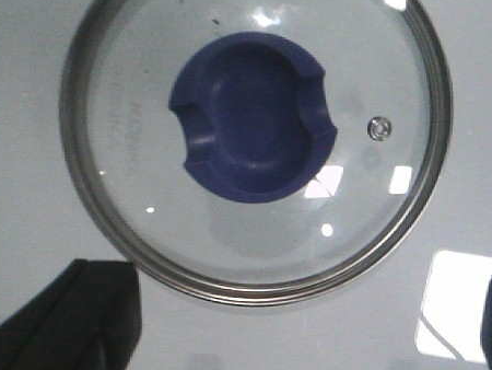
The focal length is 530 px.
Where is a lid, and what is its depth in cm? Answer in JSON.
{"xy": [255, 108], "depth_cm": 20.3}
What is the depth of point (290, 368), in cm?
26.6
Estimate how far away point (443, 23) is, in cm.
25.3
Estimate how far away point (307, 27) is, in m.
0.250
